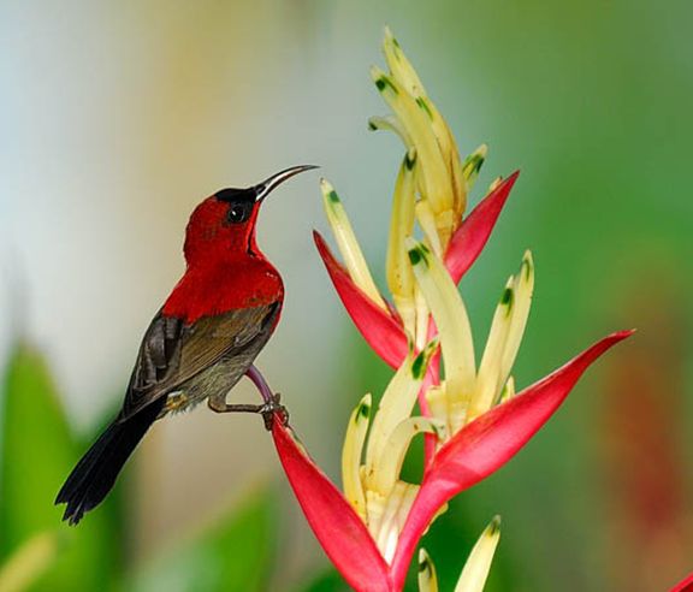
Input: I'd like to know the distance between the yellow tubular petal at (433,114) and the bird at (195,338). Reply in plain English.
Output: Around 8.0 centimeters, point to point.
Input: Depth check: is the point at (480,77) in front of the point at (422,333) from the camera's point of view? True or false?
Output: False
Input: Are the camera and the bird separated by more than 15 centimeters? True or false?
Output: True
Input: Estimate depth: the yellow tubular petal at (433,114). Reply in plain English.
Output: Maybe 32.6 centimeters.
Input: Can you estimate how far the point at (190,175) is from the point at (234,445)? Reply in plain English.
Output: roughly 6.8 centimeters
